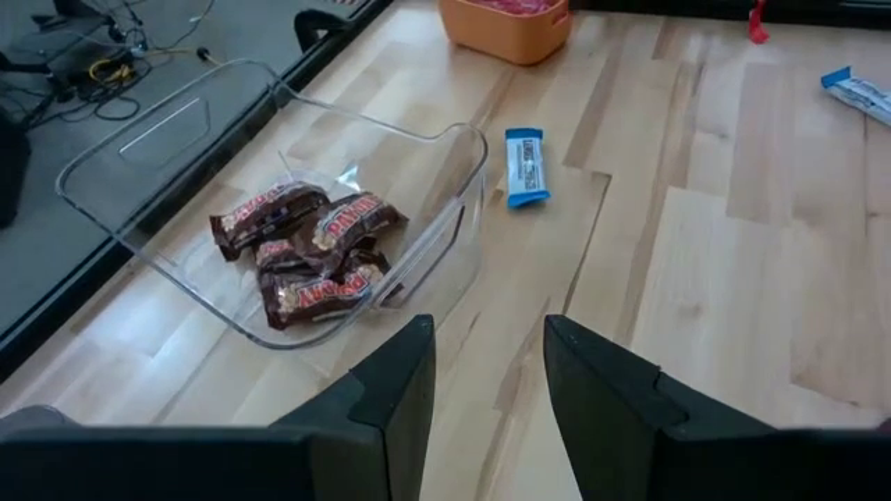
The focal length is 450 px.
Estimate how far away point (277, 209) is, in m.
0.360
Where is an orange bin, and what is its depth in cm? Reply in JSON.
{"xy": [521, 39], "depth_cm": 46.4}
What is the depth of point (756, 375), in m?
0.263
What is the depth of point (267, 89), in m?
0.497
